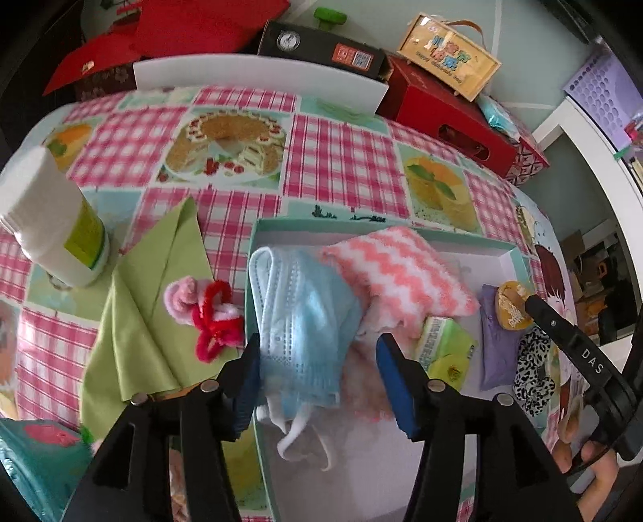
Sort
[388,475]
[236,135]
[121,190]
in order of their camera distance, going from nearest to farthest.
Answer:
1. [388,475]
2. [121,190]
3. [236,135]

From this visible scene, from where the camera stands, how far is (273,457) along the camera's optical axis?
120 mm

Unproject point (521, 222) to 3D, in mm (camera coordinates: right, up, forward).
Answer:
(339, 91, 307)

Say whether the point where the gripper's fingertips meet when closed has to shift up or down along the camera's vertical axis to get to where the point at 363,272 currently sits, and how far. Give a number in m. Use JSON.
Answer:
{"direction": "up", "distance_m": 0.037}

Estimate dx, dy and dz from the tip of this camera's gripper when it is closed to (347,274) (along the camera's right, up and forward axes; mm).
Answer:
(17, 36, 18)

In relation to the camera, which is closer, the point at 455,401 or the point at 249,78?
the point at 455,401

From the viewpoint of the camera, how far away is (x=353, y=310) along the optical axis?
129 mm

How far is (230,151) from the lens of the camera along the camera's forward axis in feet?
0.636

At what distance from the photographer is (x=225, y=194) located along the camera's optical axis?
0.586 feet

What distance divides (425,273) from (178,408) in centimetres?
14.1

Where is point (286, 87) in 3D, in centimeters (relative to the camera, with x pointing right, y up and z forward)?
(-4.8, 26.7, 27.1)

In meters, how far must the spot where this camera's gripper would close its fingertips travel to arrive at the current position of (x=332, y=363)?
0.023

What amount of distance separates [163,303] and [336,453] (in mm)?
151

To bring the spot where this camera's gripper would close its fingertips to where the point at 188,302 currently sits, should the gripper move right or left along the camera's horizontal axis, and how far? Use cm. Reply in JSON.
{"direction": "left", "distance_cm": 6.9}

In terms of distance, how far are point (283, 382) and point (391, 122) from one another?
1.090 feet

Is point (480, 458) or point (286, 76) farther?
point (286, 76)

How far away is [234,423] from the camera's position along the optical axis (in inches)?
2.59

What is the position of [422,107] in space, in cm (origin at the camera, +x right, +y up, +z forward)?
(17.4, 29.0, 32.3)

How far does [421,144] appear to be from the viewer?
27.8cm

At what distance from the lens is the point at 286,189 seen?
0.636 ft

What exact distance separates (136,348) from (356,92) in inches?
15.28

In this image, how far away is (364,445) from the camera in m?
0.137

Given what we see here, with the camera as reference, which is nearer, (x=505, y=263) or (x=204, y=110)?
(x=204, y=110)

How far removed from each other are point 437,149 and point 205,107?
30.4 centimetres

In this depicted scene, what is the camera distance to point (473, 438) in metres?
0.157

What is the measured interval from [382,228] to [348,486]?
18.6cm

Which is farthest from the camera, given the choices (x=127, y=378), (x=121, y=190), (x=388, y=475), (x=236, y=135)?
(x=236, y=135)
